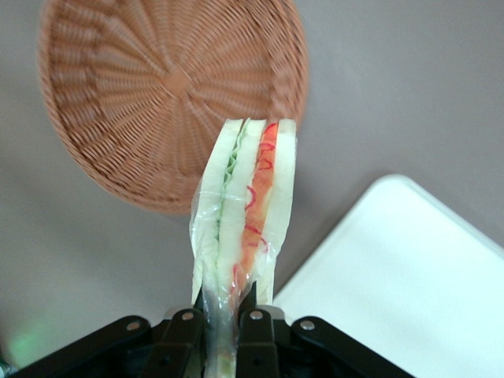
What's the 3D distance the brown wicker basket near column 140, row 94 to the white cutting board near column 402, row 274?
About 40.5 cm.

